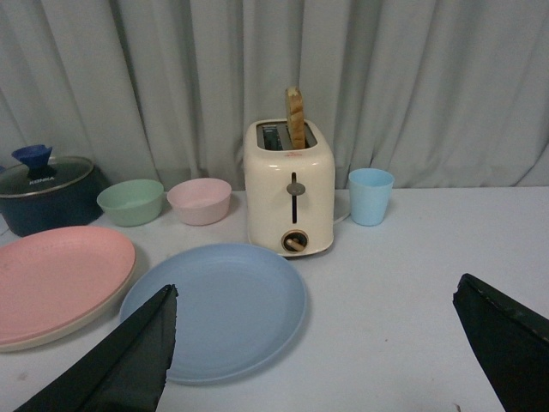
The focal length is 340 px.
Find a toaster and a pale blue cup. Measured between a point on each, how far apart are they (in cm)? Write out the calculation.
Toaster: at (290, 182), depth: about 45.3 cm
Pale blue cup: at (380, 182), depth: about 60.4 cm
Gap in the image plane: about 16.7 cm
Depth gap = 60.4 - 45.3 = 15.1 cm
Distance = sqrt(gap in the image plane^2 + depth gap^2) = sqrt(16.7^2 + 15.1^2) = 22.5 cm
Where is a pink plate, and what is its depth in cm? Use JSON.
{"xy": [63, 275], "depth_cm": 49.7}
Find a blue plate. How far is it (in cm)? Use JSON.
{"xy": [243, 295], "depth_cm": 45.7}
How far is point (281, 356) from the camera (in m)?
0.378
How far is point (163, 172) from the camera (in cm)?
69.7
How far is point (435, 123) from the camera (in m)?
0.636
